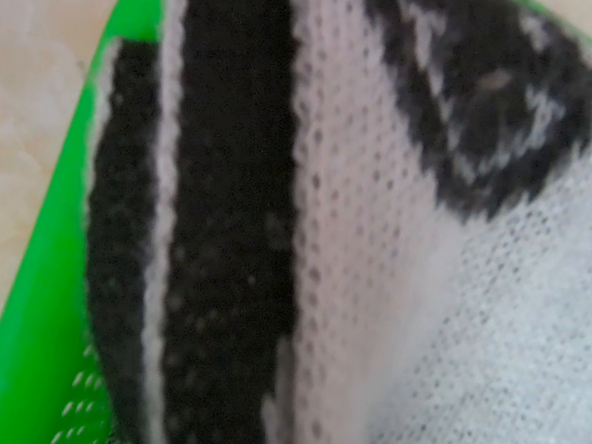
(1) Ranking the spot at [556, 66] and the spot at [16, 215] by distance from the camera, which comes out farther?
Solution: The spot at [16, 215]
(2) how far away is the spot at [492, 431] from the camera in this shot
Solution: Approximately 8.4 cm
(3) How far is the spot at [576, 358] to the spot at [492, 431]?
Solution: Approximately 2.2 cm
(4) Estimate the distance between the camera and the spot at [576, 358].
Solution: Approximately 8.7 cm
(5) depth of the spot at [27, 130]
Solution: Approximately 16.7 cm
